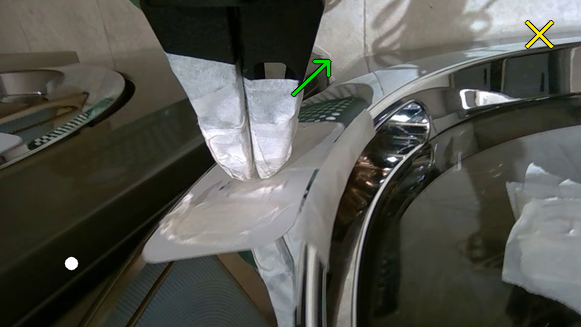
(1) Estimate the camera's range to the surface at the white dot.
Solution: 0.180 meters
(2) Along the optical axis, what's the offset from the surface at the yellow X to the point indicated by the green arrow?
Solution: 0.166 meters
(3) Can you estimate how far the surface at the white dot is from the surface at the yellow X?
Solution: 0.719 meters
